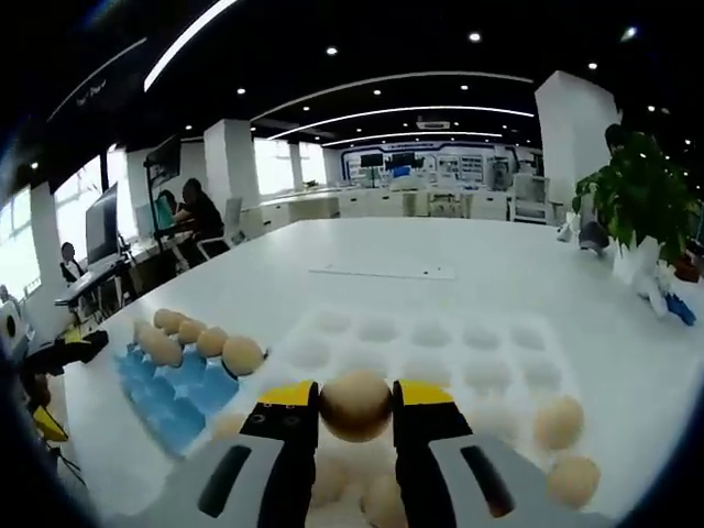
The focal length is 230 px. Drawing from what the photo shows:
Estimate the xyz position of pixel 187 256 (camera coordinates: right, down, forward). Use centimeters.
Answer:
(-161.7, -15.7, 180.7)

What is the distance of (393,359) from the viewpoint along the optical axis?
0.192m

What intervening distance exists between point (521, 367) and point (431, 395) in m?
0.131

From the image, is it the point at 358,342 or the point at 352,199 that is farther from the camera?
the point at 352,199

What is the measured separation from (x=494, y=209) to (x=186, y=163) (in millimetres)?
5533

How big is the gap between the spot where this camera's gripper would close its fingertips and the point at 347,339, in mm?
99

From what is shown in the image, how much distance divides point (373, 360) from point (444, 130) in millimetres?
6822

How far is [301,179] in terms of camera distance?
18.369 ft

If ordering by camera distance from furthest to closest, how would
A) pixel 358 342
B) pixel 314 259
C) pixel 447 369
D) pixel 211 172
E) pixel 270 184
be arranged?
pixel 270 184 → pixel 211 172 → pixel 314 259 → pixel 358 342 → pixel 447 369

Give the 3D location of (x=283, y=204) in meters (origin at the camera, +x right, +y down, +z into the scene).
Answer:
(-1.018, -0.971, 3.056)

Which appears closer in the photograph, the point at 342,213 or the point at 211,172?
the point at 342,213

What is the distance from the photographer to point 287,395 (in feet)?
0.283

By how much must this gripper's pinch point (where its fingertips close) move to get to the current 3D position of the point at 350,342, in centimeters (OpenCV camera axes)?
(-1.7, 1.2, 9.1)

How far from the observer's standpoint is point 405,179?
264.6cm

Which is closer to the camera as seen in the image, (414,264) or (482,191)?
(414,264)

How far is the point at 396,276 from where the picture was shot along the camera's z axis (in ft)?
1.398

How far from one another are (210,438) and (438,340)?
21.4 centimetres

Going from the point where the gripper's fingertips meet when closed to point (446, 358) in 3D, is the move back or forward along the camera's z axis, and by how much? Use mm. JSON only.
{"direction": "forward", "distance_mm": 55}

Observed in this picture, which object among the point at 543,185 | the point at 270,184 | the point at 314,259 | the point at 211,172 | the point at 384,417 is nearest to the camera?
the point at 384,417

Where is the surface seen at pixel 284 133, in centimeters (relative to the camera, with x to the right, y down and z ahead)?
(-182.9, -357.6, 498.1)

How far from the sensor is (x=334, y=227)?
903 millimetres

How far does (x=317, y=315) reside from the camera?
267mm

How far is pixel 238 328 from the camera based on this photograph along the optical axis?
1.018 feet

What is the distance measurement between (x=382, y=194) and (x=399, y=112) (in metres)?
3.957

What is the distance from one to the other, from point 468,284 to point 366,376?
322 millimetres

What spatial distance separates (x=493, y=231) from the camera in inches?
26.17

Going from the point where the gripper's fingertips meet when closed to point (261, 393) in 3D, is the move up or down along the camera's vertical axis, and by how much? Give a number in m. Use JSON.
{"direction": "down", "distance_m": 0.044}
